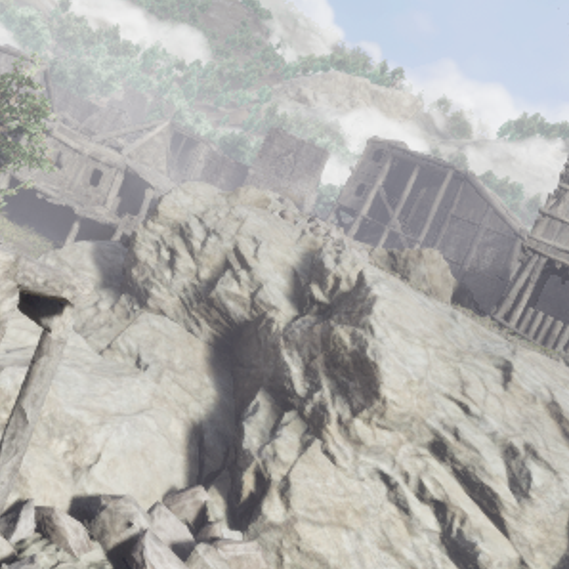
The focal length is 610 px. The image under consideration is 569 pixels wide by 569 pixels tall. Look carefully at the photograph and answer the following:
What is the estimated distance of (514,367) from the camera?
14.3m

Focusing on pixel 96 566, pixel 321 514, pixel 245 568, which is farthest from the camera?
pixel 321 514

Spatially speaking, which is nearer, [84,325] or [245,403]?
[245,403]

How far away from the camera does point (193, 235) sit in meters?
17.4

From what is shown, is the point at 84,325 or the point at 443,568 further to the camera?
the point at 84,325

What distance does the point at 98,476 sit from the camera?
1192 cm

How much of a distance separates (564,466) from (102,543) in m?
8.63

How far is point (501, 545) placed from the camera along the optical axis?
12.7 meters

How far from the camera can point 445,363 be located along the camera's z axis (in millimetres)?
14210

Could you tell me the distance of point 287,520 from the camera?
12034 millimetres

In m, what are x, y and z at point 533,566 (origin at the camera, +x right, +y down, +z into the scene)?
(4.41, 4.86, 12.91)

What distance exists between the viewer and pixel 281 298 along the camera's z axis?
16.0 metres

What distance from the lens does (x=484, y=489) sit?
12.9 meters

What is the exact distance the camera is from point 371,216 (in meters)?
44.7

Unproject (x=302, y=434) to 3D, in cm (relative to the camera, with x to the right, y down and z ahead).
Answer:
(29, 283, 1325)

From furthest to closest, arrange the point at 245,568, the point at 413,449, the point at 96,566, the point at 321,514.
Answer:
the point at 413,449 → the point at 321,514 → the point at 245,568 → the point at 96,566

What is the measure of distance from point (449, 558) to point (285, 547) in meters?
3.07

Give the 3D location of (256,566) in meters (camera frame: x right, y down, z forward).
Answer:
(-0.55, 4.55, 11.52)

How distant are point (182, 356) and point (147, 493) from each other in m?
4.25

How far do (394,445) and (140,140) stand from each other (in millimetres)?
25297

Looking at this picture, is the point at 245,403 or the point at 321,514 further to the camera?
the point at 245,403

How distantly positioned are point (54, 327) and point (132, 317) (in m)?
7.85

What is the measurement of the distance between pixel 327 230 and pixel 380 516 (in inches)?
368
